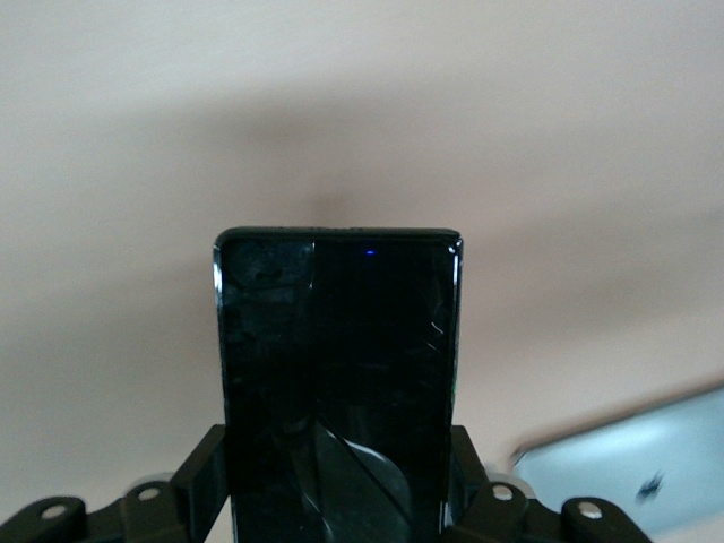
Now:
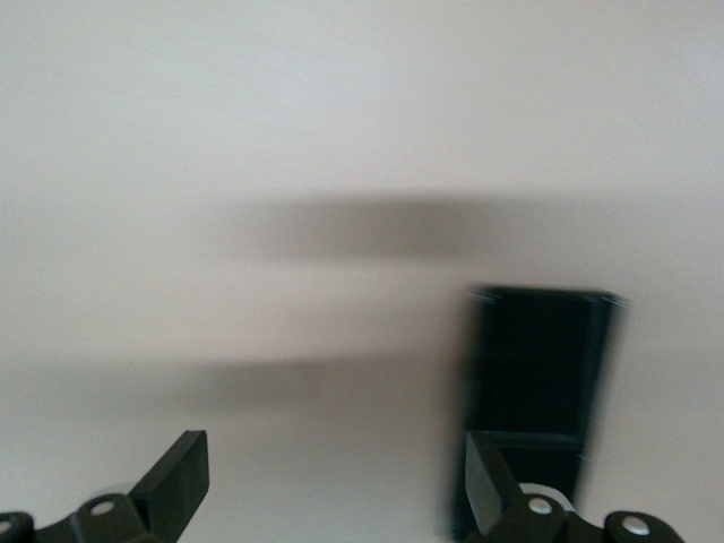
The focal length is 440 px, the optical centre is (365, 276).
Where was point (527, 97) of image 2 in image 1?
[660, 37]
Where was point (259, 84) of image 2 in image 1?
[477, 66]
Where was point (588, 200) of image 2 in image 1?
[696, 104]
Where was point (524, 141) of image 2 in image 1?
[656, 71]
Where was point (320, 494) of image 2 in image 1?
[518, 363]
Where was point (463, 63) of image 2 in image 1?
[618, 20]
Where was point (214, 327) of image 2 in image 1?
hidden
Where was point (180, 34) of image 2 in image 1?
[417, 37]
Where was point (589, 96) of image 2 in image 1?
[702, 25]
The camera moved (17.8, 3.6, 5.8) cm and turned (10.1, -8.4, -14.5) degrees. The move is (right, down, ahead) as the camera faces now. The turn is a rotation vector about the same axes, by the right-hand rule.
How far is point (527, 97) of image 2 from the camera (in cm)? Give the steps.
Match in image 1: (660, 37)
Lens distortion: small
Without the rotation = (660, 37) rotated by (-10.1, 8.4, 14.5) degrees = (786, 198)
Shift in x = 786 - 527 = 259 px
Pixels from centre = 786 - 365 = 421 px
Depth = (focal length * move right - pixels from centre * move ahead) / shift = (440 * 17.8 - 421 * 5.8) / 259 = (7832 - 2441.8) / 259 = 5390.2 / 259 = 20.8 cm
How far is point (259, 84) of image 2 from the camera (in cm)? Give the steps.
Match in image 1: (477, 66)
Lens distortion: small
Without the rotation = (477, 66) rotated by (-10.1, 8.4, 14.5) degrees = (579, 187)
Shift in x = 579 - 259 = 320 px
Pixels from centre = 579 - 365 = 214 px
Depth = (focal length * move right - pixels from centre * move ahead) / shift = (440 * 17.8 - 214 * 5.8) / 320 = (7832 - 1241.2) / 320 = 6590.8 / 320 = 20.6 cm
